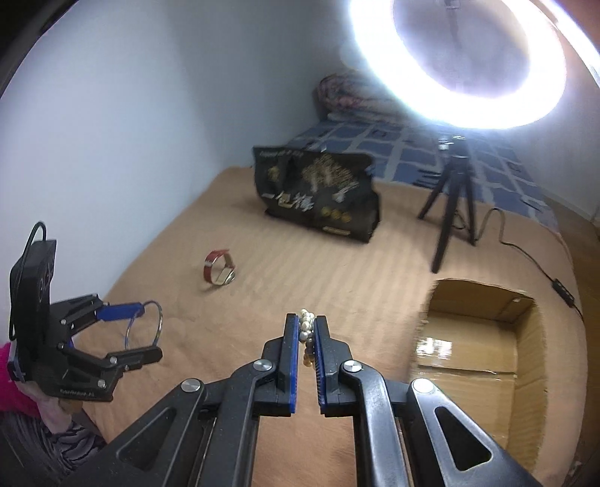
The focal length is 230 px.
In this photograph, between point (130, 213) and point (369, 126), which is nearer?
point (130, 213)

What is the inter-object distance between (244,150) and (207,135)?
0.165 m

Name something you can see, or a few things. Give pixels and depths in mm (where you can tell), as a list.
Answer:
- bangle (159, 324)
- box (480, 337): 219 mm
- cream pearl necklace (305, 320)

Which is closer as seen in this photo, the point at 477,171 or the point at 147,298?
the point at 147,298

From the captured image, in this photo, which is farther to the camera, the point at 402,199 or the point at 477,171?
the point at 477,171

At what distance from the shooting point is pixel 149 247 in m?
0.480

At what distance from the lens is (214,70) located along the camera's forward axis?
0.468m

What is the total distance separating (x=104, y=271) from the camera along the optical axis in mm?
400

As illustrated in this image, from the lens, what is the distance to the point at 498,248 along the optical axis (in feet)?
1.034

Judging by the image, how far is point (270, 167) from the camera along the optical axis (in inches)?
15.75

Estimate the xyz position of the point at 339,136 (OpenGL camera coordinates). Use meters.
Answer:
(0.149, 0.487, -0.808)

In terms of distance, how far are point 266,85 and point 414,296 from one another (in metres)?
0.835

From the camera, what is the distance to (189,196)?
0.578m

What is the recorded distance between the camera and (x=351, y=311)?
0.297 meters

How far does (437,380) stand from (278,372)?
0.750ft

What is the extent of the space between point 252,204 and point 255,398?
0.492 meters

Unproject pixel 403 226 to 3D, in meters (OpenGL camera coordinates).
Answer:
(0.187, 0.062, -0.393)

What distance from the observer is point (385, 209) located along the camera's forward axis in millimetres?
433
